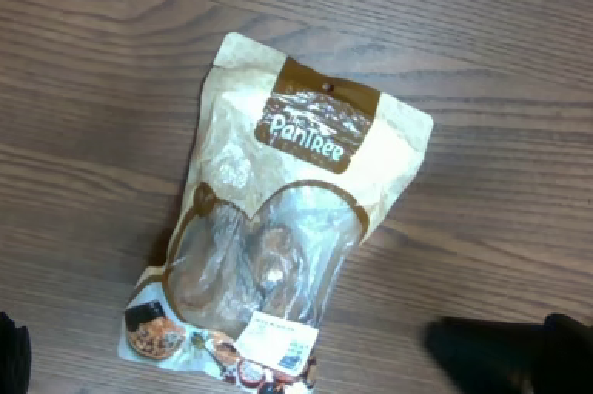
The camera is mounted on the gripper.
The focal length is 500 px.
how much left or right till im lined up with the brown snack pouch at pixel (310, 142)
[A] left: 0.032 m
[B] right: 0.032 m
B
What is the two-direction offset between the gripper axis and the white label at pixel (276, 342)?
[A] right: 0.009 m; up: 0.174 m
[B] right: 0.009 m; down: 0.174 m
B
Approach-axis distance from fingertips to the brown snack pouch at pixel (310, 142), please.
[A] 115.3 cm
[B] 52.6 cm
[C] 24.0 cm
C
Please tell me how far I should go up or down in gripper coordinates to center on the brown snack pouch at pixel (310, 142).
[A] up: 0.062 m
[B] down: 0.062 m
B
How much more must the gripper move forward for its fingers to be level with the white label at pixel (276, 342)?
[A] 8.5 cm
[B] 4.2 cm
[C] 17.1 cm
C
